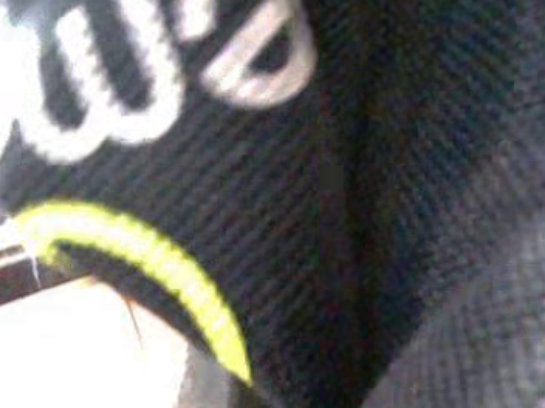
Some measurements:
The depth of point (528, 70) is 60 mm.
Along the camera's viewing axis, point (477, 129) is 60 mm out.
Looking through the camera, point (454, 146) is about 61 mm away.
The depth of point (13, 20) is 65 mm.
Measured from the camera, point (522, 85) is 60 mm away.
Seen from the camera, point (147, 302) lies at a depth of 60 mm.
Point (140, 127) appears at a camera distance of 59 mm.
